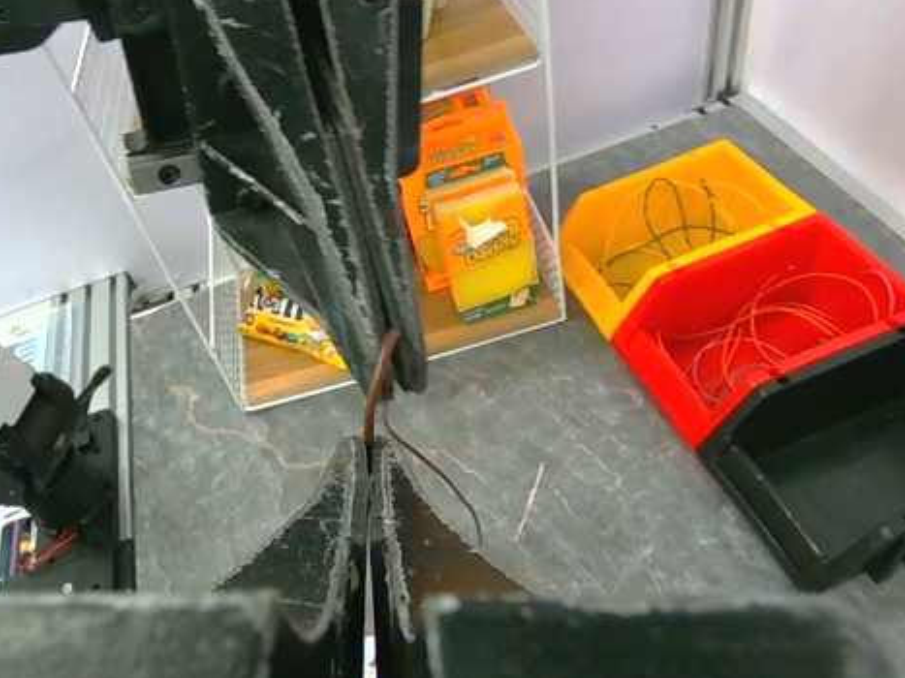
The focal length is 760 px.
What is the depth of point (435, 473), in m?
0.598
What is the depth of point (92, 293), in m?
0.859
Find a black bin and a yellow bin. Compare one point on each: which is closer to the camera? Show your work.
Black bin: pixel (861, 460), depth ~ 52.6 cm
Yellow bin: pixel (706, 200), depth ~ 66.0 cm
Comparison: 52.6 < 66.0
Closer: black bin
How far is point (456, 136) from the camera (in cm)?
62.9
